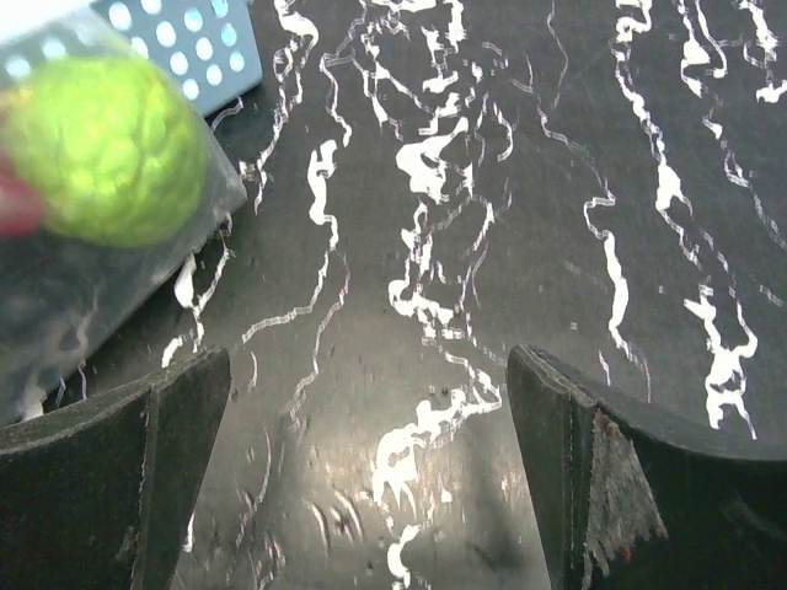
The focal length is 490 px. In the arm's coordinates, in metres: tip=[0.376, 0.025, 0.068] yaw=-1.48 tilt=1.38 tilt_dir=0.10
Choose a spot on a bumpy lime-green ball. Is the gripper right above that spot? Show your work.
Bumpy lime-green ball: pixel (100, 132)
Where the gripper would land: (376, 404)
Offset right in the image ≈ -0.089 m
Offset up in the image ≈ 0.071 m
Image right, in the arm's axes = (cos(yaw), sin(yaw)) = (cos(-1.48), sin(-1.48)) = (0.091, -0.996)
Image up, in the arm's axes = (-sin(yaw), cos(yaw)) = (0.996, 0.091)
Move = offset right × image right + offset up × image up = -0.089 × (0.091, -0.996) + 0.071 × (0.996, 0.091) = (0.063, 0.095) m
New position = tip + move = (0.376, 0.025) + (0.063, 0.095) = (0.439, 0.120) m
Distance to move = √(0.063² + 0.095²) = 0.114 m
Lined up (within 0.02 m)? 0.114 ≥ 0.02, so no
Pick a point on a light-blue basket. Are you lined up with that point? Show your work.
Light-blue basket: pixel (201, 42)
Where the gripper would land: (376, 404)
Offset right in the image ≈ -0.083 m
Offset up in the image ≈ 0.166 m
Image right, in the arm's axes = (cos(yaw), sin(yaw)) = (cos(-1.48), sin(-1.48)) = (0.091, -0.996)
Image up, in the arm's axes = (-sin(yaw), cos(yaw)) = (0.996, 0.091)
Move = offset right × image right + offset up × image up = -0.083 × (0.091, -0.996) + 0.166 × (0.996, 0.091) = (0.158, 0.098) m
New position = tip + move = (0.376, 0.025) + (0.158, 0.098) = (0.534, 0.123) m
Distance to move = √(0.158² + 0.098²) = 0.186 m
Lined up (within 0.02 m)? 0.186 ≥ 0.02, so no
